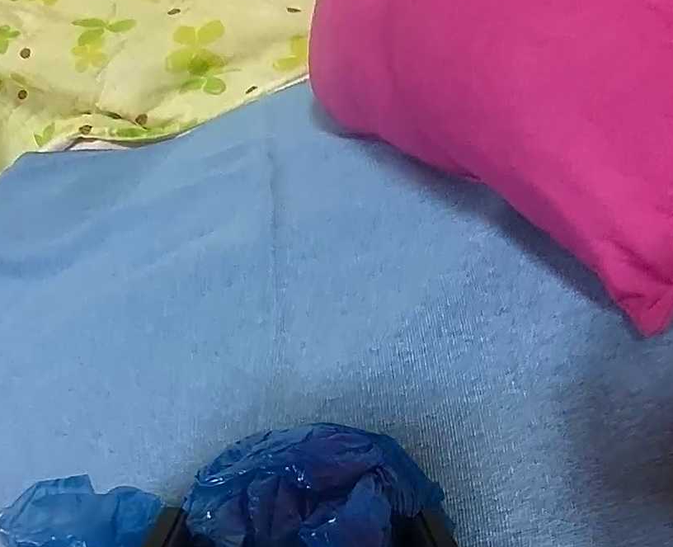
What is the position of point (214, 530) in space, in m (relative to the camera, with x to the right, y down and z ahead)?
(-0.026, 0.054, 0.096)

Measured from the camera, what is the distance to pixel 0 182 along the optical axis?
1.788 ft

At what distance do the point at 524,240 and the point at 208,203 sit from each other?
0.834 feet

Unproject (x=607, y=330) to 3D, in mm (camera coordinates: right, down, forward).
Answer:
(118, 19, 197)

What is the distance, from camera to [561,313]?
209 mm

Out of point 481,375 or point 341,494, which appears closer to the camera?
point 341,494

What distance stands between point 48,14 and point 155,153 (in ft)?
1.401

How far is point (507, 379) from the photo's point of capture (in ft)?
0.639

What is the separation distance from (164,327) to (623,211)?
0.853ft

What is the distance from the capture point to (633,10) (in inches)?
5.87

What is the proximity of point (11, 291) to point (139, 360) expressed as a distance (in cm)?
29.7

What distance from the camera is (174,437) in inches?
9.12

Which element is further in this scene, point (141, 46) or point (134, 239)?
point (141, 46)

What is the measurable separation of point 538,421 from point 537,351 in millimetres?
33

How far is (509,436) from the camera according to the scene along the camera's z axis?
0.177m

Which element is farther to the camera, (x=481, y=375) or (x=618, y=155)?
(x=481, y=375)

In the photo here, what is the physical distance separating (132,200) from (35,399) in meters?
0.233

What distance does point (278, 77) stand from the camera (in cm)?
66.5

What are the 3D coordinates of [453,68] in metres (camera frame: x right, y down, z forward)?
(0.054, -0.097, 0.218)

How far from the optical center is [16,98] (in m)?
0.800

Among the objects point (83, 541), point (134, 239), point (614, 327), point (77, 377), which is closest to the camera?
point (83, 541)

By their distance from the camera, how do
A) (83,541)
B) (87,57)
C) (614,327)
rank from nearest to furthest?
1. (83,541)
2. (614,327)
3. (87,57)

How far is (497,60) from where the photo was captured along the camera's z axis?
196 millimetres
